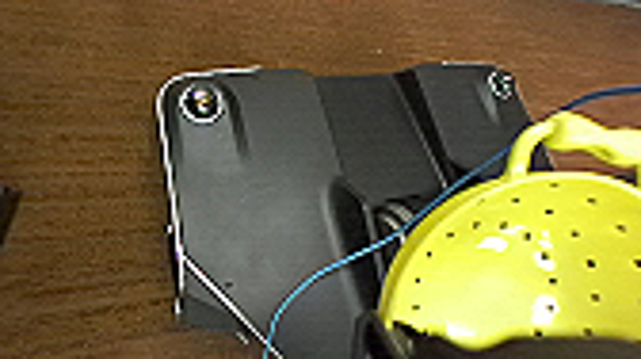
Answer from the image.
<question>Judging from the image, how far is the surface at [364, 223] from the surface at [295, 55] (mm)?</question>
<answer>Straight line: 397 mm.</answer>
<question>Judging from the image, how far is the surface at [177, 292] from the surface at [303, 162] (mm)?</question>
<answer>234 mm</answer>
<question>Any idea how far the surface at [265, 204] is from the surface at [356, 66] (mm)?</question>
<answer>378 mm</answer>
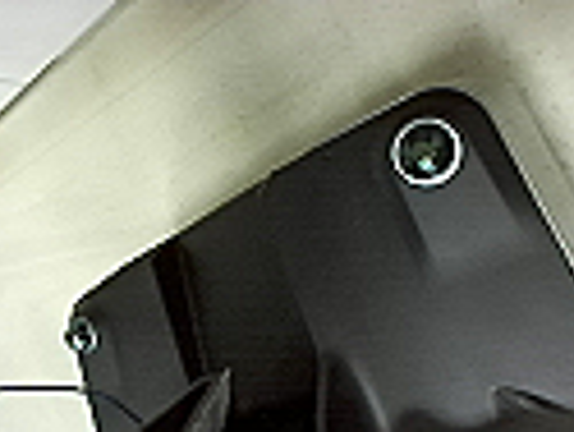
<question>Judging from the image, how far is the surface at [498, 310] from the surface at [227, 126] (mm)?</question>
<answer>Straight line: 577 mm.</answer>
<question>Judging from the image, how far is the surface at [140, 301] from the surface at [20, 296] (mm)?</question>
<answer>904 mm</answer>
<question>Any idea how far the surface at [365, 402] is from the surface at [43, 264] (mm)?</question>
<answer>1059 mm</answer>
